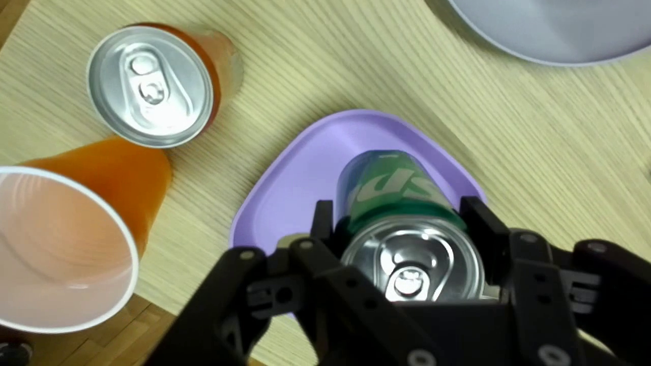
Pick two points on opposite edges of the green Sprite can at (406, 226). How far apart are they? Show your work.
Actual size ~ 4.4 cm
Edge pixels: (345, 232), (462, 221)
Size in the image = sqrt((462 - 345)**2 + (232 - 221)**2) = 118 px
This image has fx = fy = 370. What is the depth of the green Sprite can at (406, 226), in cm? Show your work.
Distance from the camera = focal length * actual size / size in the image = 370 * 4.4 / 118 = 13.8 cm
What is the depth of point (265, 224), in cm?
31.1
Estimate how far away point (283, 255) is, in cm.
12.5
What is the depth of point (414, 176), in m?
0.17
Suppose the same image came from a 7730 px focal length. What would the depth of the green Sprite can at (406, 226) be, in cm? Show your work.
Distance from the camera = focal length * actual size / size in the image = 7730 * 4.4 / 118 = 288.2 cm
